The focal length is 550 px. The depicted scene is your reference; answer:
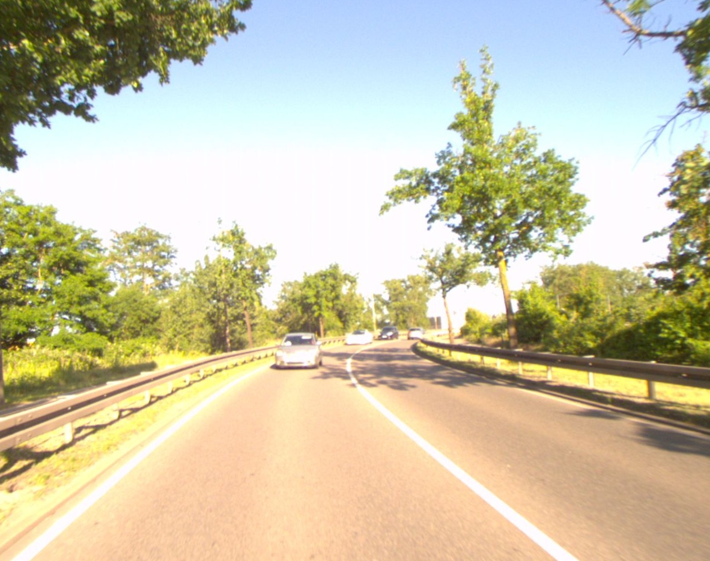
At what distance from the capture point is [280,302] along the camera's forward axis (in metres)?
76.0

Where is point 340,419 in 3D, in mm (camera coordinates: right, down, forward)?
(-323, 2536, 9856)

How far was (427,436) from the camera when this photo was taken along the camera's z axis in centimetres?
837

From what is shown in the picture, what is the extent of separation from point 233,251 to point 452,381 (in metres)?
17.2

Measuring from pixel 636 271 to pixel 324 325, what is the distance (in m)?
48.4

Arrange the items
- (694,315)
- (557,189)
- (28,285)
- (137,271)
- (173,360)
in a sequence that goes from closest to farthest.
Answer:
1. (694,315)
2. (557,189)
3. (173,360)
4. (28,285)
5. (137,271)

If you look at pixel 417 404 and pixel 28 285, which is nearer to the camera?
pixel 417 404

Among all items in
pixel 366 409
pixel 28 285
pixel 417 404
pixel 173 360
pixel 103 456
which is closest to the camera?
pixel 103 456

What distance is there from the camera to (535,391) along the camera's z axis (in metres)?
13.2

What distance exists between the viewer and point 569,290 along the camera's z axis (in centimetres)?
3408

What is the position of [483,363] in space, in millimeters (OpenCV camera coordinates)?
(4338, 3004, 20212)

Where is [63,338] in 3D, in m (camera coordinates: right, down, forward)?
(-16.72, 3.22, 28.69)

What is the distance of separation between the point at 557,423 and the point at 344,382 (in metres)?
8.16

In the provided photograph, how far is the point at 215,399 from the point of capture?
12.7 m

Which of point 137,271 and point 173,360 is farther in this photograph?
point 137,271

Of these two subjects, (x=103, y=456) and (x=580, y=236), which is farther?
(x=580, y=236)

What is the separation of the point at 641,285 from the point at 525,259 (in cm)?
364

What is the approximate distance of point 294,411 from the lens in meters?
10.7

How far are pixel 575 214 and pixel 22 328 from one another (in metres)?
26.4

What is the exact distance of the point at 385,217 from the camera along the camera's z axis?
20480 mm

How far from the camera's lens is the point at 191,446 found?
746cm

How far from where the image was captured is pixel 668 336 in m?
16.1

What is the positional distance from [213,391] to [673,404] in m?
9.79
